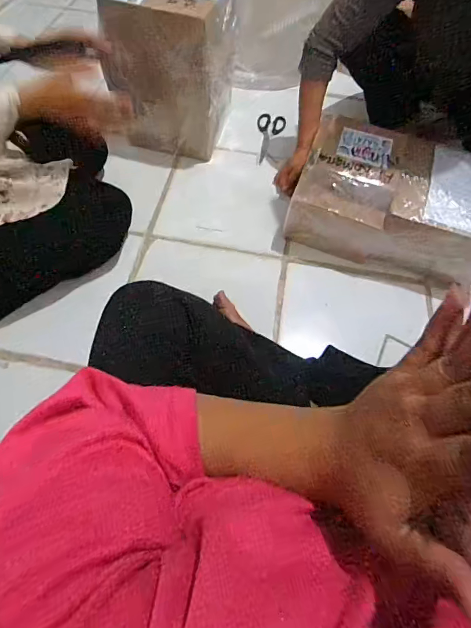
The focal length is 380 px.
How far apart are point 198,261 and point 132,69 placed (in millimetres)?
446

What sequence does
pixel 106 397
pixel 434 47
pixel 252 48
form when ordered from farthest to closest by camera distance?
1. pixel 252 48
2. pixel 434 47
3. pixel 106 397

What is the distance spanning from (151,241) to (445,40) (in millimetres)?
755

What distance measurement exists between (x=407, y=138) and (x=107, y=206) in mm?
664

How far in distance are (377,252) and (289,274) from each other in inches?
7.48

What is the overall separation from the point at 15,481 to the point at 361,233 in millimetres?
683

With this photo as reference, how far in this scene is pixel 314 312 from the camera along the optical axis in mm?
800

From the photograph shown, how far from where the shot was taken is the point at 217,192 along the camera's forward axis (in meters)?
0.93

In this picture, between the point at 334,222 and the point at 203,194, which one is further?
the point at 203,194

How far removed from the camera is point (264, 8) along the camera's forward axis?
0.91 meters

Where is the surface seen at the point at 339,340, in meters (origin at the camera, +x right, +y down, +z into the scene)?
(0.205, 0.038, 0.782)

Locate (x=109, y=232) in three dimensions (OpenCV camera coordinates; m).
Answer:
(-0.277, -0.189, 0.830)

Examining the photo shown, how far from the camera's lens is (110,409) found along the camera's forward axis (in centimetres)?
31.7

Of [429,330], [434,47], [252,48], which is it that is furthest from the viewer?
[252,48]

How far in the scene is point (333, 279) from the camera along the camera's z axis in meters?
0.80

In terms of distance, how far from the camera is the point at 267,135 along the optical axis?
100.1cm

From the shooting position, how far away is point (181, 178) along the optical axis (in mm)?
926

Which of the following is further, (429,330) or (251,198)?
(251,198)

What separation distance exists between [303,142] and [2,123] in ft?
1.93

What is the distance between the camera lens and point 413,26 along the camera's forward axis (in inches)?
27.38

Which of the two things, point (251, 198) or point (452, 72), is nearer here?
point (452, 72)

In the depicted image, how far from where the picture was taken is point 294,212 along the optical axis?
0.76 metres

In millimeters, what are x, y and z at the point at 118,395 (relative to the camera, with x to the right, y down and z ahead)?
(-93, 57, 329)
